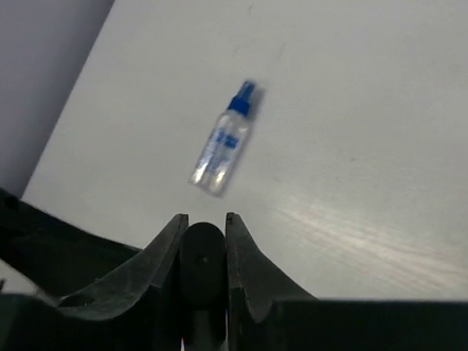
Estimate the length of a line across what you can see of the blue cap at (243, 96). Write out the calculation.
Actual size ≈ 3.8 cm
Endpoints: (237, 112), (250, 80)
Size in the image = √((250 − 237)² + (112 − 80)²) = 35 px
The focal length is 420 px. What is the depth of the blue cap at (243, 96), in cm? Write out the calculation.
Distance from the camera = focal length × actual size ÷ size in the image = 420 × 3.8 ÷ 35 = 45.6 cm
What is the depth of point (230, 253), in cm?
10.6
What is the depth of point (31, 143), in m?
0.71
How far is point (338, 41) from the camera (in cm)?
43.2
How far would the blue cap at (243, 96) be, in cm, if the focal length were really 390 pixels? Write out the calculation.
Distance from the camera = focal length × actual size ÷ size in the image = 390 × 3.8 ÷ 35 = 42.3 cm
